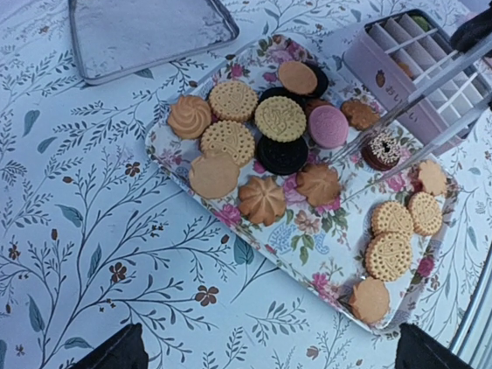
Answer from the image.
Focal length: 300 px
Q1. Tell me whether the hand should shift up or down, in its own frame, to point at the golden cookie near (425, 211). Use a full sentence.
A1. In the gripper's own frame, the vertical direction toward the golden cookie near (425, 211) is down.

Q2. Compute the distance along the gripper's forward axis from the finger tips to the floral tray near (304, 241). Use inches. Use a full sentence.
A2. Along the tool axis, the floral tray near (304, 241) sits beyond the tool tip by 6.0 inches.

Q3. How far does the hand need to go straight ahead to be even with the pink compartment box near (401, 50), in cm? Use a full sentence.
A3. For the fingertips to be even with the pink compartment box near (401, 50), the arm must advance 29.5 centimetres.

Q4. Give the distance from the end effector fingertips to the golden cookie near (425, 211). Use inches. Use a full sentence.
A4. The distance from the fingertips to the golden cookie near (425, 211) is 10.1 inches.

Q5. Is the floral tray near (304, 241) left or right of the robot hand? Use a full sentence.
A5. The floral tray near (304, 241) is positioned to the gripper's right.

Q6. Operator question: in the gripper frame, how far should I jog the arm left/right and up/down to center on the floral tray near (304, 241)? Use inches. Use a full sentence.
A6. To line the gripper up with the floral tray near (304, 241) in its own frame, it should move 1.2 inches right and 2.4 inches down.

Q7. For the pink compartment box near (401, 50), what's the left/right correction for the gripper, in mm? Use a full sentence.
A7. The lateral shift required before the jaws line up with the pink compartment box near (401, 50) is 159 millimetres right.

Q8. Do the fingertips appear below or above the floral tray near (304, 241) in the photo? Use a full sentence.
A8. In the photo, the fingertips are below the floral tray near (304, 241).

